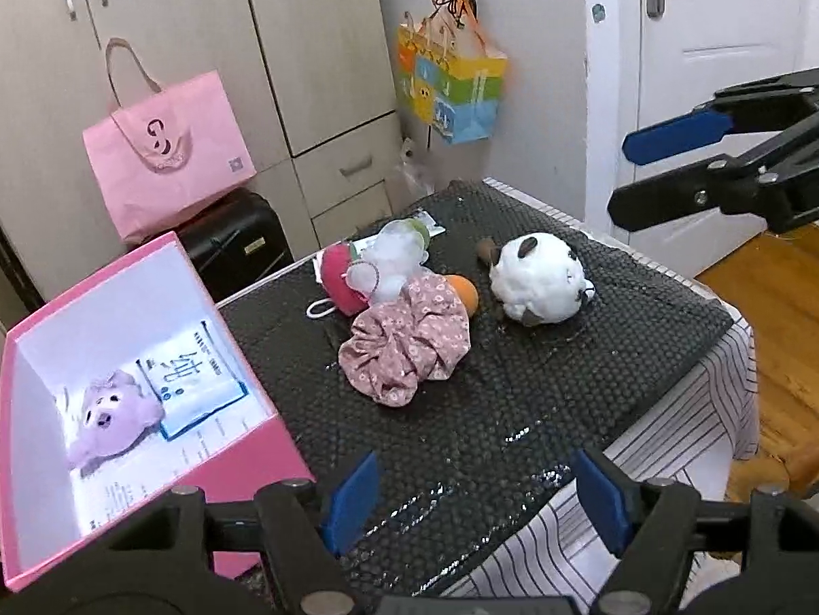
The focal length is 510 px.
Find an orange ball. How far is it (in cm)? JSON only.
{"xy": [463, 294], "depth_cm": 42.2}
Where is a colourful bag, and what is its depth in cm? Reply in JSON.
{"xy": [457, 83], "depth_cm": 90.3}
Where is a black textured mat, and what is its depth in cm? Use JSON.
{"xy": [508, 396], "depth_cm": 38.1}
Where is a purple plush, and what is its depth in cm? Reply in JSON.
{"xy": [110, 420], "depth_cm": 33.9}
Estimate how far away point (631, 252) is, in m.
0.51
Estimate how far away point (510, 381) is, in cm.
39.0
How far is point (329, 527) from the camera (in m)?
0.09
